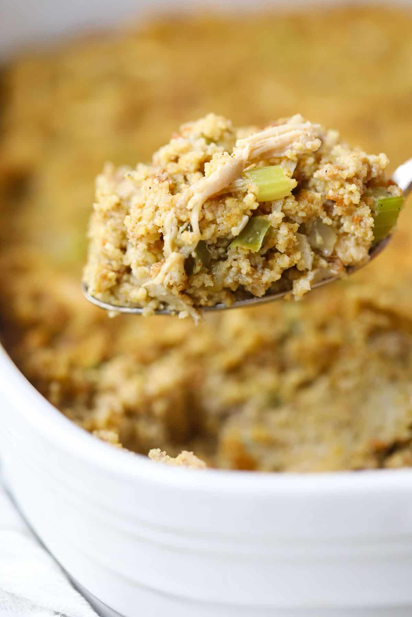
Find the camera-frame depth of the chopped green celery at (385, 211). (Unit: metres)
0.314 metres
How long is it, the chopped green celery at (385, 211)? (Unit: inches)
0.6 inches
